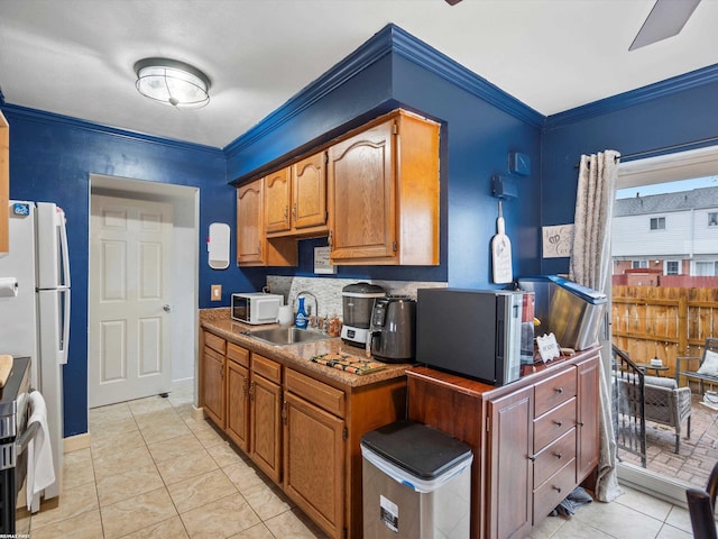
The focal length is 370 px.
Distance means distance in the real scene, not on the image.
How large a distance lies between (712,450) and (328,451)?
8.14 feet

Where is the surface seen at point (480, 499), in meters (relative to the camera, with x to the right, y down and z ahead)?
(0.50, 0.94, 1.52)

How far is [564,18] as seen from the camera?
63.9 inches

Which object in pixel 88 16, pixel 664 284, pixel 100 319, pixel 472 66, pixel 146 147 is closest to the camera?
pixel 88 16

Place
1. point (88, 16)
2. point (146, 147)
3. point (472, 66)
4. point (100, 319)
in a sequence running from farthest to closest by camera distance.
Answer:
point (100, 319) > point (146, 147) > point (472, 66) > point (88, 16)

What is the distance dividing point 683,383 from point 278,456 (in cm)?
264

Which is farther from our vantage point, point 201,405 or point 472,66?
point 201,405

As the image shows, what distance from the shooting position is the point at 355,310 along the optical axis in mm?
2264

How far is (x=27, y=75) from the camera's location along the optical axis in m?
2.15

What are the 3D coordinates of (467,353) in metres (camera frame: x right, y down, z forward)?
(0.49, 0.38, 1.67)

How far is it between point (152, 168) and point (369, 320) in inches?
92.5

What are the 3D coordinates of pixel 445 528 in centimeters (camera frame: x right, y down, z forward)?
(33, 97, 139)

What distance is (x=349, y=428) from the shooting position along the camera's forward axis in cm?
166

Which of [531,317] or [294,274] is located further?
[294,274]

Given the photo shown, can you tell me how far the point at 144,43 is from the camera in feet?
5.97

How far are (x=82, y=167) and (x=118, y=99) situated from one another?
0.78 meters

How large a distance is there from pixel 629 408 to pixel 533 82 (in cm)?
229

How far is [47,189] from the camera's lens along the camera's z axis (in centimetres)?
275

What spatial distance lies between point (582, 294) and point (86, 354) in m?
3.53

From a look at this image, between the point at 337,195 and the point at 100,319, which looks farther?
the point at 100,319

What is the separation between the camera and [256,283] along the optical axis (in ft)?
12.4

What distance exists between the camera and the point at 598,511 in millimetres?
2135

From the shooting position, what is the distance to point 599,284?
232 cm
